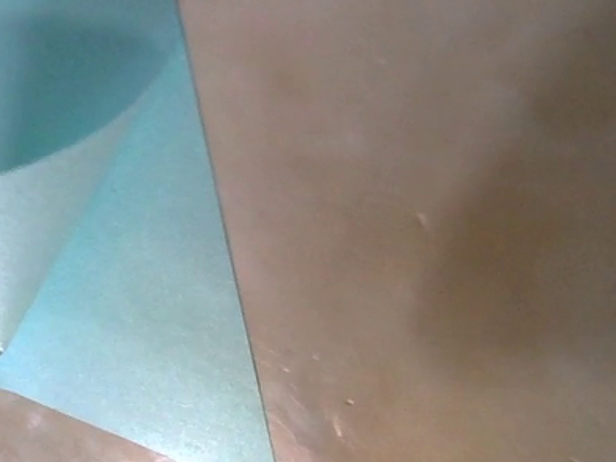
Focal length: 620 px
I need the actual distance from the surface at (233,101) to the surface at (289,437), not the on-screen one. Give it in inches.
2 inches.
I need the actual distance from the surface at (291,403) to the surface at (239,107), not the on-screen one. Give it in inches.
2 inches.
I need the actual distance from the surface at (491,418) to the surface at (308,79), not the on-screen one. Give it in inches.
2 inches.
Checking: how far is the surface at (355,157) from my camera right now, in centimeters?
7 centimeters.
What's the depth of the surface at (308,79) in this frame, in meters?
0.07 meters.
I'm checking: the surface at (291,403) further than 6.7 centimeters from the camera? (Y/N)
Y.
